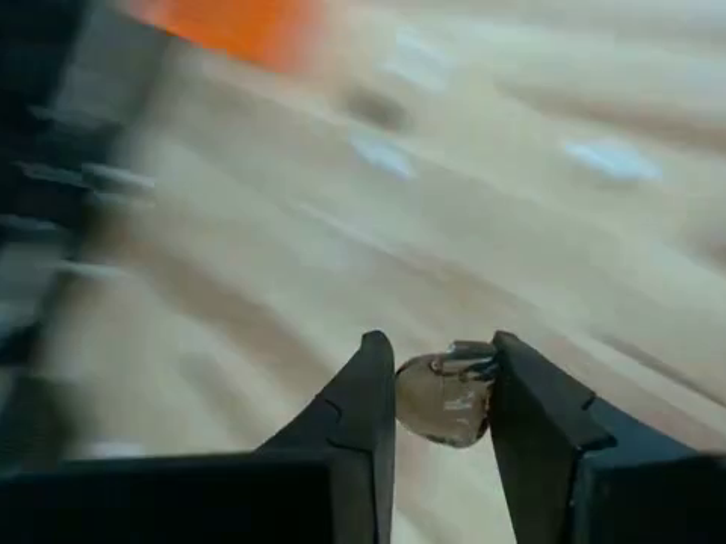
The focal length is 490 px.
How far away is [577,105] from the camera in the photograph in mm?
225

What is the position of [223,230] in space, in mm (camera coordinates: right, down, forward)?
(-106, -32, 386)

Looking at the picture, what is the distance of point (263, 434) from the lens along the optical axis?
0.320 meters

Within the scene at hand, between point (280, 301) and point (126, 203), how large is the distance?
0.253 metres

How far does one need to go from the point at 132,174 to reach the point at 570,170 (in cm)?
42.5

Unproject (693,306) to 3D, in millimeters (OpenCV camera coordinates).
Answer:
(130, 13, 181)

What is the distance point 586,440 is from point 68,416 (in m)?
0.543

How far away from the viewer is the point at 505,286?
232mm

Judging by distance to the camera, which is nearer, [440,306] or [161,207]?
[440,306]

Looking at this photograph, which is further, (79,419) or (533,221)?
(79,419)

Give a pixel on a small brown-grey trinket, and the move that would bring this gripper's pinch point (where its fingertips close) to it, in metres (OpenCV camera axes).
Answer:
(442, 399), offset (-0.004, 0.007, -0.012)

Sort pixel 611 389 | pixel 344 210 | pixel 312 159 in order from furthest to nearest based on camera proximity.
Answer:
pixel 312 159 → pixel 344 210 → pixel 611 389

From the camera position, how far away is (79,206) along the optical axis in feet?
1.729

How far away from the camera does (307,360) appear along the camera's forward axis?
307 mm

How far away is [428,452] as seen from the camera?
0.798 ft

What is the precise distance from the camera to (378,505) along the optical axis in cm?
6.2

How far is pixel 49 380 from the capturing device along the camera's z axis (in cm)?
53.2

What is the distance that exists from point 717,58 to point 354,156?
19.6cm
